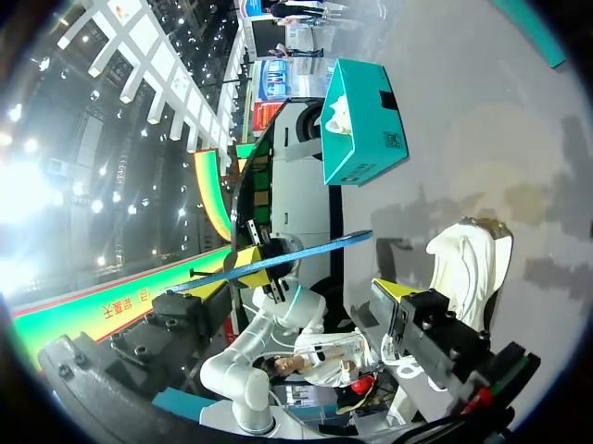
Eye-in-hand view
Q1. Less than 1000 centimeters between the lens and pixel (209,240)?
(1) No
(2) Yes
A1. 2

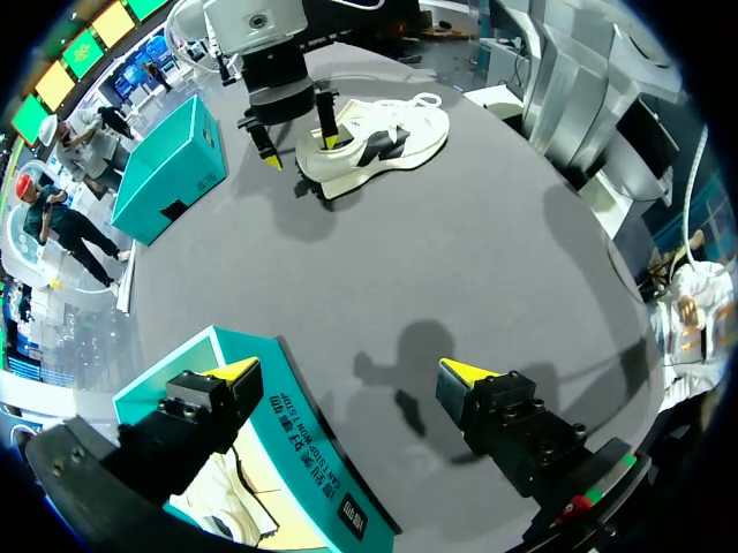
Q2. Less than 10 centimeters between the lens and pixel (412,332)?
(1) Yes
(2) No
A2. 2

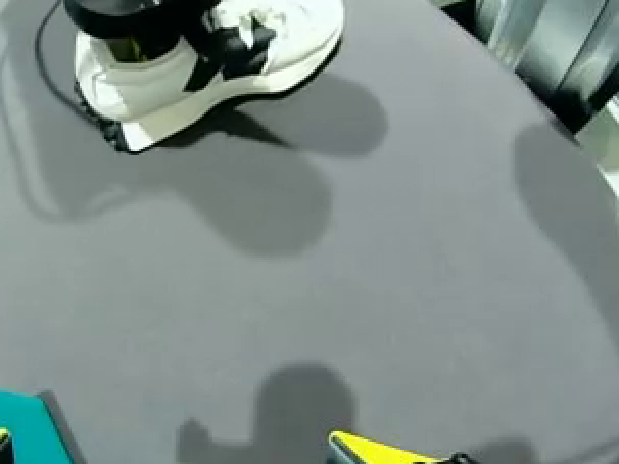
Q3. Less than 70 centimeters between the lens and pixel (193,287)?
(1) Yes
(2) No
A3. 1

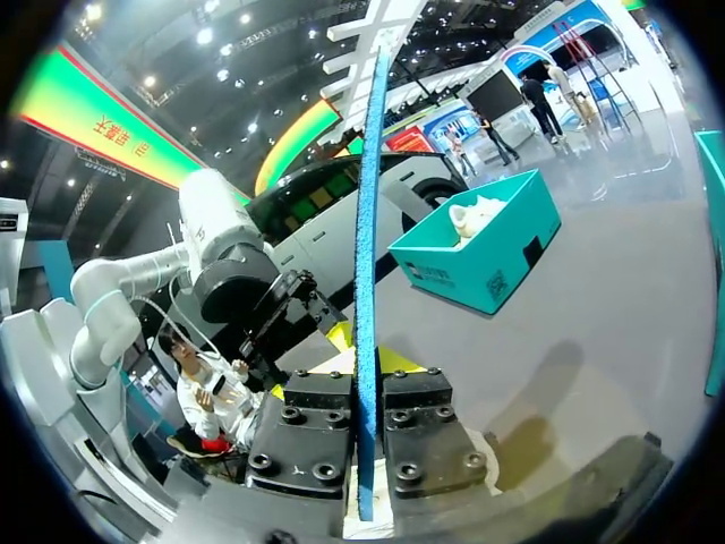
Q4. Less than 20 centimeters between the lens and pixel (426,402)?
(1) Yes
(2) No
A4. 1

